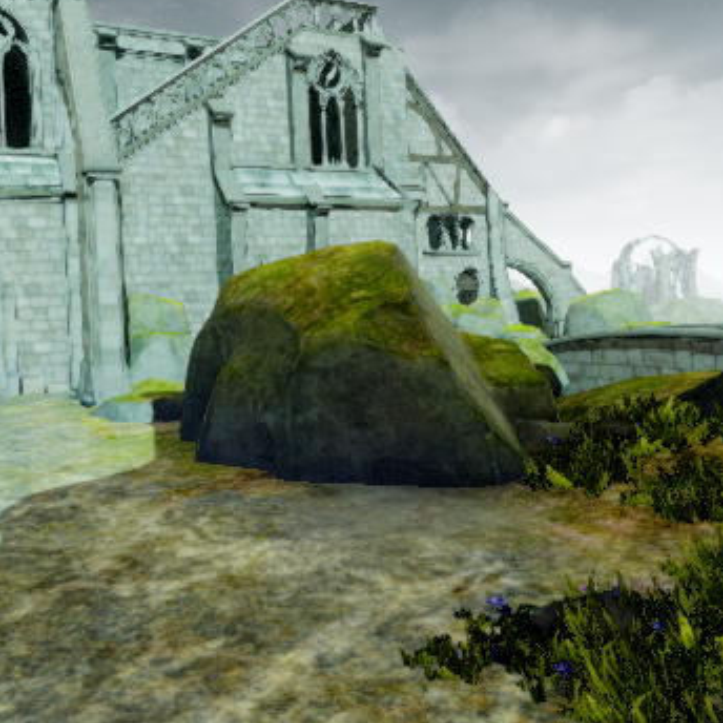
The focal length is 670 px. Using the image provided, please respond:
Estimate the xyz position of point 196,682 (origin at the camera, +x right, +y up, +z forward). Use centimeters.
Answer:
(-104, -195, 429)

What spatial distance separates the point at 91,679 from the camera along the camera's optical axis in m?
4.32

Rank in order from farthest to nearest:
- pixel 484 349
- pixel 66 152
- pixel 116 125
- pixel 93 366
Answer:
pixel 116 125, pixel 66 152, pixel 93 366, pixel 484 349

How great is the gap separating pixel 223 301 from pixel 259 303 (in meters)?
1.12

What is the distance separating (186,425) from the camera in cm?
1156

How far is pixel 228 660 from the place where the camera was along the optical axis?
4563mm

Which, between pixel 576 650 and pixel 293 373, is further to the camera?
pixel 293 373

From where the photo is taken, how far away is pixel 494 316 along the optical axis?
89.0ft

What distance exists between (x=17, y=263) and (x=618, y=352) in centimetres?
1925

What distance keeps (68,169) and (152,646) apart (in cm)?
1740

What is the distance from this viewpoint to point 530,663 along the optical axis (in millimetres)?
4352

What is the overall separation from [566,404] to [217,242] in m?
13.7

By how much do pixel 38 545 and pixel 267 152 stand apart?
19.4 metres

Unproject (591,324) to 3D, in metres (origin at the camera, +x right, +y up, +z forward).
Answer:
(9.54, 1.73, 29.72)

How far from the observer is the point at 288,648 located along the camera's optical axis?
4739 mm

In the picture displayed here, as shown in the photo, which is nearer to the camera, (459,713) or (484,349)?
(459,713)

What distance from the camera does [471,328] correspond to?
86.5 feet

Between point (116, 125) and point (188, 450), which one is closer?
point (188, 450)

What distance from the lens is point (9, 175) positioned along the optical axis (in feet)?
58.6

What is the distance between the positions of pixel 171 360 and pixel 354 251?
7.13m

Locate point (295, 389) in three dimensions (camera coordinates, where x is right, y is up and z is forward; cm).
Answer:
(-94, -35, 927)

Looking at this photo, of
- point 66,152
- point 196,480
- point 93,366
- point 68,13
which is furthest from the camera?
point 66,152

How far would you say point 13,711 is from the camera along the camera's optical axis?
3.94m
